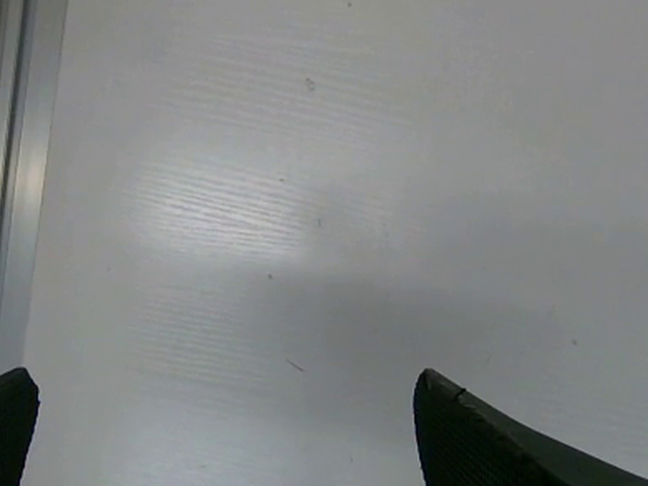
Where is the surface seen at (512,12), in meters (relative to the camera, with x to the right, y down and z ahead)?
(0.106, -0.130, 0.397)

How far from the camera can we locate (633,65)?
0.397 metres

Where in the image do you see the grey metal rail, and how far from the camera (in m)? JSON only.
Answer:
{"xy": [24, 150], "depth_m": 0.407}

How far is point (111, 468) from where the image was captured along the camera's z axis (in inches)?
15.76

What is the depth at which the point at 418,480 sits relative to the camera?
401mm

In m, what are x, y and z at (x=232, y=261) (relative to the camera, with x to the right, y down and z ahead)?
(-0.057, 0.012, 0.399)

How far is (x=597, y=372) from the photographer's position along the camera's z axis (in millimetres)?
400

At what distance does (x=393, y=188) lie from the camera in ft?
1.306

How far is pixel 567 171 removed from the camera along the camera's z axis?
15.67 inches

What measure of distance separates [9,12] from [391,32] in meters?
0.241

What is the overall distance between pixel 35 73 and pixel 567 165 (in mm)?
329

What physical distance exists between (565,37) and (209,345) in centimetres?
27.4

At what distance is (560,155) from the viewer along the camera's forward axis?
39.8cm

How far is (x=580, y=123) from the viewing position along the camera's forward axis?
1.305ft

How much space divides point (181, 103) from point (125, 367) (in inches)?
6.61
